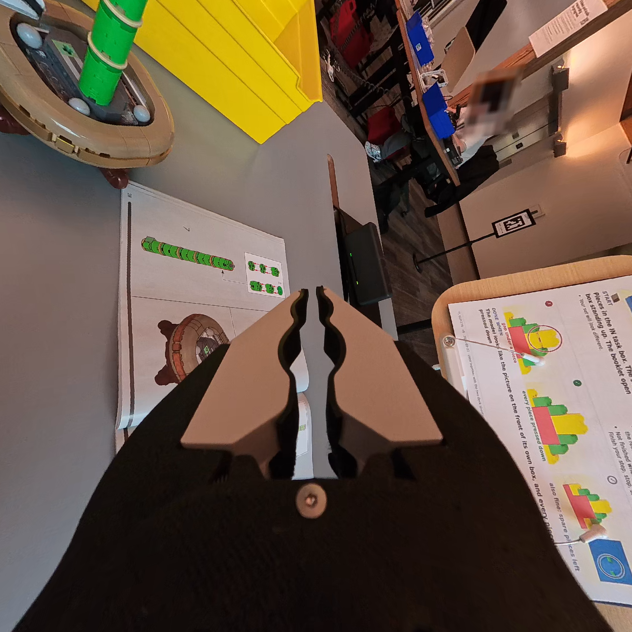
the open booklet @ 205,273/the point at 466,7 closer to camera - the open booklet @ 205,273
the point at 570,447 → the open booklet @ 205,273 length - 0.393 m
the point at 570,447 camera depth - 0.260 m
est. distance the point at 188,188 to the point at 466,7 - 7.888 m
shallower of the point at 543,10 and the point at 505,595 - the point at 505,595
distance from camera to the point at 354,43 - 2.873 m
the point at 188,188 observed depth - 0.262 m
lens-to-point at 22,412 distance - 0.147 m
